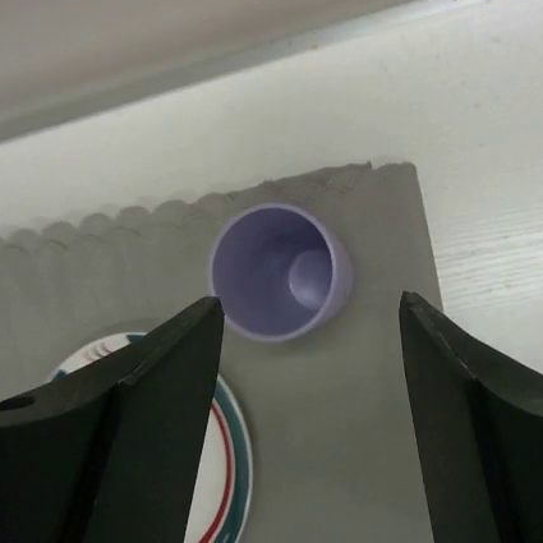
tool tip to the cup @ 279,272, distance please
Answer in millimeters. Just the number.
231

